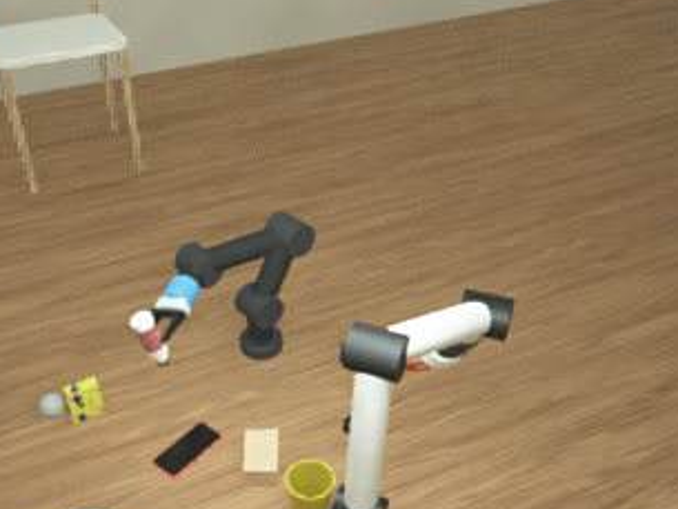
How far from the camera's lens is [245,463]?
4.471 feet

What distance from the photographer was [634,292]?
195.4 cm

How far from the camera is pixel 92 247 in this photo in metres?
2.089

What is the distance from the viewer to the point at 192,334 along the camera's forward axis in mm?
1760

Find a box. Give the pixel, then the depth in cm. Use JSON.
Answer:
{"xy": [261, 458], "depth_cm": 137.4}

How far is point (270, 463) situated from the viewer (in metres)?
1.365

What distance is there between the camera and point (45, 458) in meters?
1.409

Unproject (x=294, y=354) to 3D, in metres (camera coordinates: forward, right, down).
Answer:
(1.708, -0.111, 0.246)

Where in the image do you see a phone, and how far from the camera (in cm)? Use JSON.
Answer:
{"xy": [187, 450], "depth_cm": 143.5}

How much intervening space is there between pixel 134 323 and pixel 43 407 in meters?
0.299

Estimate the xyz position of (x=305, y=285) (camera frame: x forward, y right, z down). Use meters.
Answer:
(1.948, -0.096, 0.089)

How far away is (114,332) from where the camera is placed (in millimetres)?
1759

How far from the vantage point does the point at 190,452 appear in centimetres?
143.0
